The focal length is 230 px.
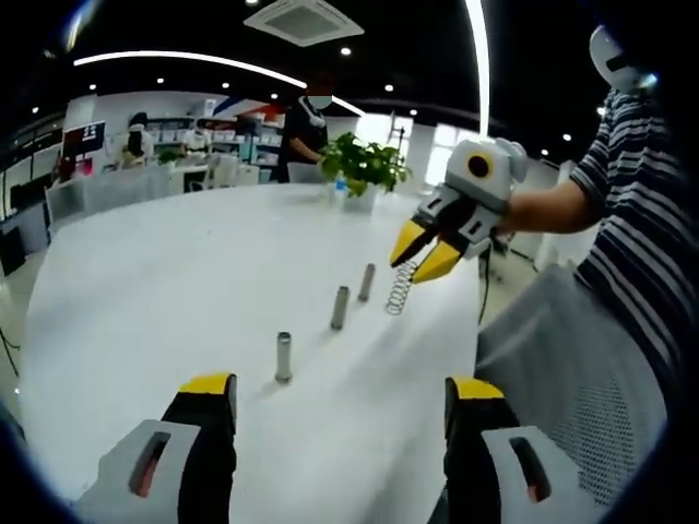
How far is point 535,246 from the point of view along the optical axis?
3.510 metres

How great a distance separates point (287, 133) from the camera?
4.418ft

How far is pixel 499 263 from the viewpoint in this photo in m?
3.293

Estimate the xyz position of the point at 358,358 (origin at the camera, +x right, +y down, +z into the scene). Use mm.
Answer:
(14, 98, 242)

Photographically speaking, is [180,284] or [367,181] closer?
[180,284]

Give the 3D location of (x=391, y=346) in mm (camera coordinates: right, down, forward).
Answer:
(55, 93, 268)

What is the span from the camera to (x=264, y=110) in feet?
13.187

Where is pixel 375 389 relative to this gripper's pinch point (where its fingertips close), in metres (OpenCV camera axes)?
(0.025, 0.060, 0.092)

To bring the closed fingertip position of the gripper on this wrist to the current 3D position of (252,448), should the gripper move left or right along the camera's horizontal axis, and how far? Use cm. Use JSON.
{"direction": "left", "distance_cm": 7.6}

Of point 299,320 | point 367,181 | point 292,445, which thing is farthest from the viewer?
point 367,181

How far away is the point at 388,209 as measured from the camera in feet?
3.732

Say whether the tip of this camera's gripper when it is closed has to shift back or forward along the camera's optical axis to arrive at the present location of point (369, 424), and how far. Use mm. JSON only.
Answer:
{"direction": "forward", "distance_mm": 55}

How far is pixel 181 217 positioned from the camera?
55.8 centimetres

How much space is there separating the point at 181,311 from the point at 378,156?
2.826ft

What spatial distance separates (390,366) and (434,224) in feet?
0.517

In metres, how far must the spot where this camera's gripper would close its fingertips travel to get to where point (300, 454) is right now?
0.094

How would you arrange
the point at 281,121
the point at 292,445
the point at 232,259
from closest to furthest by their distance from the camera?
the point at 292,445
the point at 232,259
the point at 281,121

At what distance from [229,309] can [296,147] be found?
137.7cm

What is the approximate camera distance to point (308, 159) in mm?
1398

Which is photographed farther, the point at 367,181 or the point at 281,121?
the point at 281,121

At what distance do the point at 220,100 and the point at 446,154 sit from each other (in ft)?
15.843

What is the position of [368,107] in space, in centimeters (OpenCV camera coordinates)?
(50.3, -367.6, 428.8)

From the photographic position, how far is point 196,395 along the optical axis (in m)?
0.075

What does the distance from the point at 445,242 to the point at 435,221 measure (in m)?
0.031

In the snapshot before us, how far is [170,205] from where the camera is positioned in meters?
0.662

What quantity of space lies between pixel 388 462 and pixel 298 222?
24.80 inches

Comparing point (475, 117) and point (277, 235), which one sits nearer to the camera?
point (277, 235)
